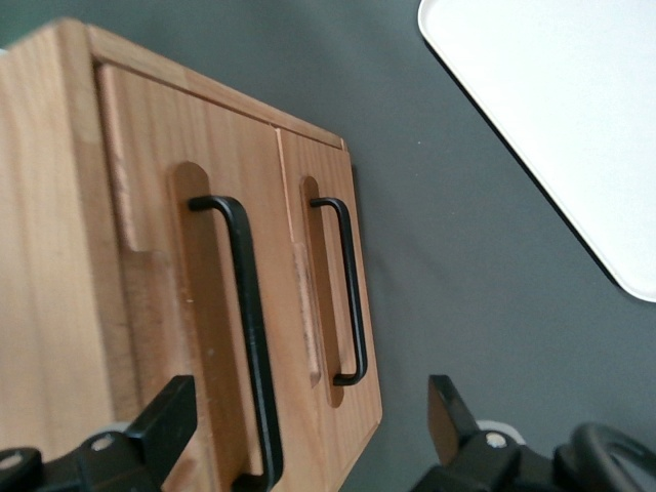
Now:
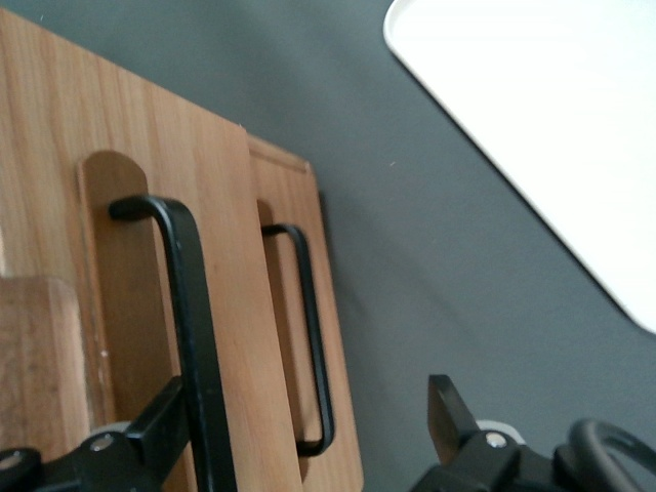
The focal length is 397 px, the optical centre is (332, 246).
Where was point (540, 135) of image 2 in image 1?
[554, 121]
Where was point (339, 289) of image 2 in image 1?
[367, 252]
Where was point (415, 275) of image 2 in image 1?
[435, 241]
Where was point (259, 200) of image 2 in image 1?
[308, 176]
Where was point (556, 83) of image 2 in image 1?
[572, 73]
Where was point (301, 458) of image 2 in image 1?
[337, 388]
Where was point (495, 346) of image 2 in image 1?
[501, 305]
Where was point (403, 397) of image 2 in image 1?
[419, 345]
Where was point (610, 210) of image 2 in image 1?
[610, 191]
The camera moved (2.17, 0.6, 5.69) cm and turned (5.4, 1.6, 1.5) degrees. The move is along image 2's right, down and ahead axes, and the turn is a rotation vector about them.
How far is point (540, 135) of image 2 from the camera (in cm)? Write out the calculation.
Same point in image 1: (554, 121)
Lens distortion: small
With the camera's turn undone = (554, 121) rotated by (-5.4, -1.6, -1.5) degrees = (532, 157)
Shift in y = 157 - 135 = 22 px
Pixels from centre = 157 - 246 = -89 px
Depth = (focal length × move down - pixels from centre × move ahead) / shift = (397 × 0.6 - (-89) × 5.69) / 22 = (238.2 - (-506.41)) / 22 = 744.61 / 22 = 33.8 cm
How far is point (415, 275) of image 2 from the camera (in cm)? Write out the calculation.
Same point in image 1: (435, 241)
Lens distortion: small
With the camera's turn undone = (435, 241) rotated by (-5.4, -1.6, -1.5) degrees = (424, 276)
Shift in x = 424 - 415 = 9 px, too small to triangulate
Depth by eye ≈ 38.4 cm
